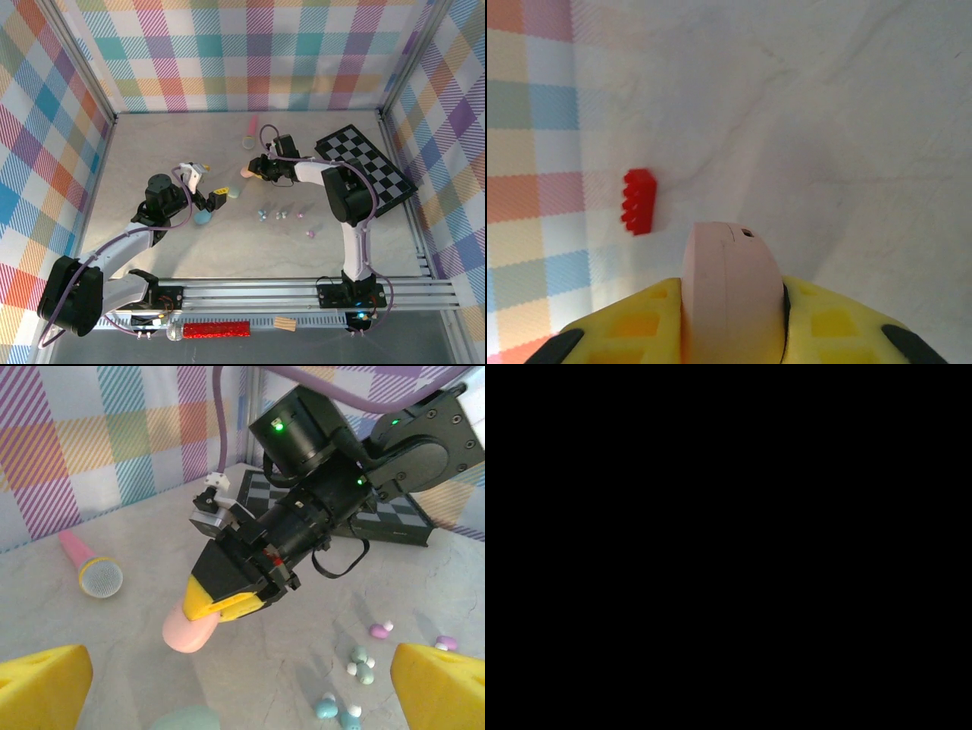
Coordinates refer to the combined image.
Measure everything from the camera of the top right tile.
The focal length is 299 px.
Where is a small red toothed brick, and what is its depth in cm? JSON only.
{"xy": [638, 200], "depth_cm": 29.3}
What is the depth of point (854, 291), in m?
0.131
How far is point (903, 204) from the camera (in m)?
0.112
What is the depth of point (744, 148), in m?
0.183
